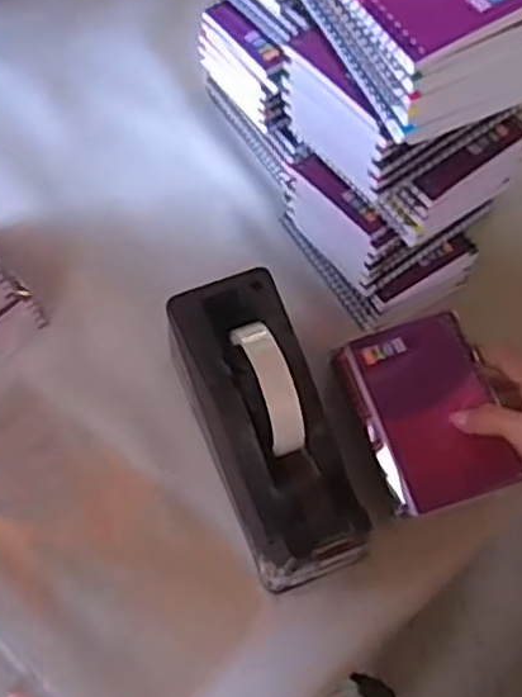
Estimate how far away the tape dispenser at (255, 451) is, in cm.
52.0
